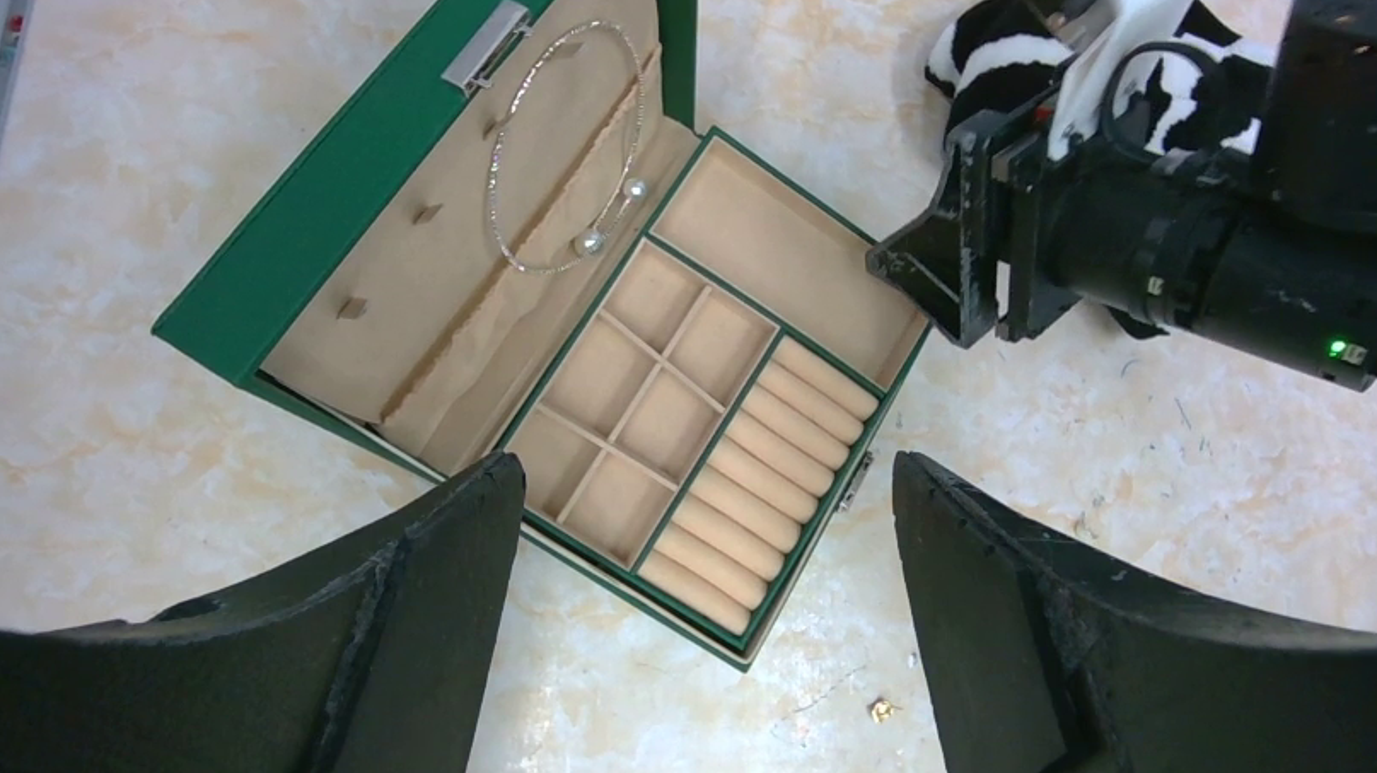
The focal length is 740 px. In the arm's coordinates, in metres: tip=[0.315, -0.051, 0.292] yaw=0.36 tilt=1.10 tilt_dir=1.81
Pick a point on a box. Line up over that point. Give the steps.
Box: pixel (679, 372)
Spot straight below the gripper: (602, 510)
Error right in the image ≈ 0.037 m
Error up in the image ≈ 0.069 m
Image right, in the arm's axes = (cos(yaw), sin(yaw)) = (cos(0.36), sin(0.36)) = (0.936, 0.352)
Image up, in the arm's axes = (-sin(yaw), cos(yaw)) = (-0.352, 0.936)
Move = error right × image right + error up × image up = 0.037 × (0.936, 0.352) + 0.069 × (-0.352, 0.936) = (0.010, 0.078) m
New position = tip + move = (0.315, -0.051) + (0.010, 0.078) = (0.325, 0.027) m
Distance to move = √(0.010² + 0.078²) = 0.079 m
Lined up to begin with (within 0.02 m)? 0.079 ≥ 0.02, so no
